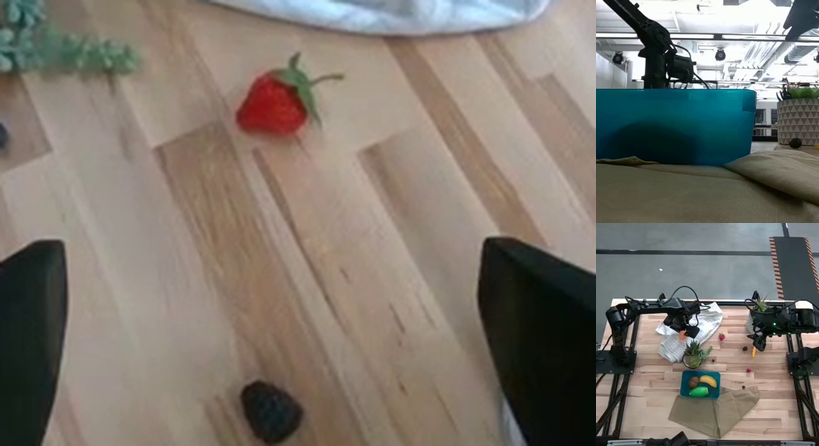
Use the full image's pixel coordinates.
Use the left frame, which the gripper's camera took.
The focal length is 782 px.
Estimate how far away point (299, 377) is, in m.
0.349
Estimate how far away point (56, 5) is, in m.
0.414
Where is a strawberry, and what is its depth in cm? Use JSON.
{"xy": [270, 101], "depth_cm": 37.1}
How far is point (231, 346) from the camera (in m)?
0.353
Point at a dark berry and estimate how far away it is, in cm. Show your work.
Position in the image: (268, 411)
Endpoints: (244, 386), (292, 434)
Size in the image = sqrt((292 - 244)**2 + (434 - 386)**2) = 68 px
Real size ~ 2.8 cm
Depth = focal length * real size / size in the image = 782 * 2.8 / 68 = 32.2 cm
